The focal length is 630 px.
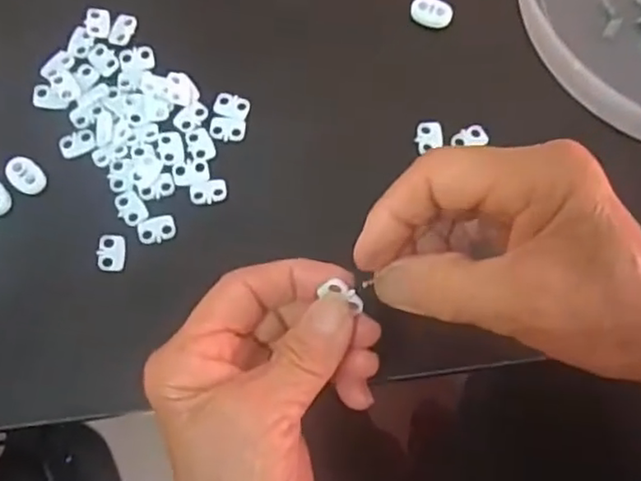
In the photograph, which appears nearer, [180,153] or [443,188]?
[443,188]

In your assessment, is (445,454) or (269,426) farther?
(445,454)

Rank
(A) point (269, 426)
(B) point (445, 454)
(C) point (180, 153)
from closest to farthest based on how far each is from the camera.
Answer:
(A) point (269, 426)
(C) point (180, 153)
(B) point (445, 454)

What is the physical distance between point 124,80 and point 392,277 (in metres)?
0.202

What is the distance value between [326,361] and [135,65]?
210 millimetres

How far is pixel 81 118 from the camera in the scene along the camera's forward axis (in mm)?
341

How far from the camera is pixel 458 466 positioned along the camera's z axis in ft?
1.966

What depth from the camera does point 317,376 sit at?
228mm

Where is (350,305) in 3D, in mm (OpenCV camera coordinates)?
(11, 26, 241)

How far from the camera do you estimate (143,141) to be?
335mm

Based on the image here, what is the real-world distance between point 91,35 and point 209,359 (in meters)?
0.222

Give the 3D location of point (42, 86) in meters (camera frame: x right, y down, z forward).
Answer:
(-0.149, -0.081, 0.344)

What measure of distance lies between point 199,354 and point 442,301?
0.088 m

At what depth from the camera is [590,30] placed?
0.361m

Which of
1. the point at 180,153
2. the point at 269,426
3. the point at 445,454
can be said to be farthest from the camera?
the point at 445,454

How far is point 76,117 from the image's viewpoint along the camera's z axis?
1.117ft

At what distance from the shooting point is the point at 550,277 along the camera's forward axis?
0.197m

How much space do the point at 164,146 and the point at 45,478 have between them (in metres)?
0.835

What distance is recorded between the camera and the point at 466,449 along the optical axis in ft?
1.979

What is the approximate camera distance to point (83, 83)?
0.348 m

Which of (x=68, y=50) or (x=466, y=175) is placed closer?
(x=466, y=175)

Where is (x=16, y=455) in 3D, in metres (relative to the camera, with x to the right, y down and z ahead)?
(-0.488, 0.346, 0.976)

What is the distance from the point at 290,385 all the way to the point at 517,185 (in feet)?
0.336
